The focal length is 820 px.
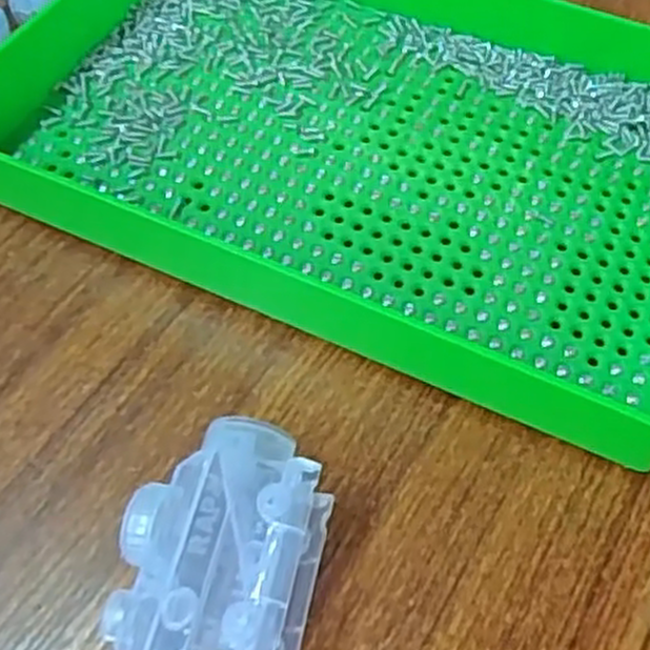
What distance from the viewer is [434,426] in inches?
9.54

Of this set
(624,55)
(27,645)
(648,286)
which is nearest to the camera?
(27,645)

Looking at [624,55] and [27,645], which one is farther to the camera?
[624,55]

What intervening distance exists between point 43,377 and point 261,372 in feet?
0.207

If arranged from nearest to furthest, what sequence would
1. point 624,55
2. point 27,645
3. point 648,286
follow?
point 27,645 < point 648,286 < point 624,55

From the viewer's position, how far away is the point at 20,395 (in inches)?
10.02

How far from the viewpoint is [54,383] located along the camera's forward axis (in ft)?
0.838

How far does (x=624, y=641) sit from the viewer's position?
210 millimetres

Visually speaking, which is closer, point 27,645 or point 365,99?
point 27,645

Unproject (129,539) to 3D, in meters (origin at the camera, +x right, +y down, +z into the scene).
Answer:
(-0.047, 0.052, 0.220)

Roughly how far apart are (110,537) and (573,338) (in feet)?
0.454

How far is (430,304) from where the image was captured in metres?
0.247

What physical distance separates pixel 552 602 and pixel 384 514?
0.049 m

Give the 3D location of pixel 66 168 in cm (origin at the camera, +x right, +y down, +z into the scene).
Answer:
(-8.6, -5.3, 28.3)

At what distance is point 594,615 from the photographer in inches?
8.40

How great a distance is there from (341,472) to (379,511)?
0.050 ft

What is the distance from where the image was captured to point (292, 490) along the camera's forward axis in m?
0.208

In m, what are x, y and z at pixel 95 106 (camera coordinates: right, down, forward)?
(-0.081, -0.078, 0.294)

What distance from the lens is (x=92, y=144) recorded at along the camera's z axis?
0.286 meters

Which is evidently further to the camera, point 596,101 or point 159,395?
point 596,101

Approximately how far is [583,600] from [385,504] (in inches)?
2.24

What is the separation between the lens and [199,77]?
29.8 cm

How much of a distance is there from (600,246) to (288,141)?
111 millimetres
